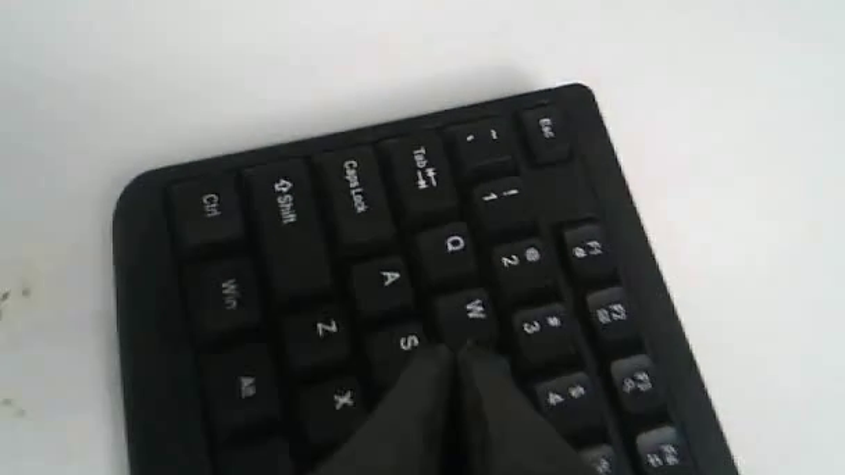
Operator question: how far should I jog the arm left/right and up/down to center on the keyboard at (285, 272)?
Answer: left by 4.1cm, up by 0.4cm
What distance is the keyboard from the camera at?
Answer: approximately 17.6cm
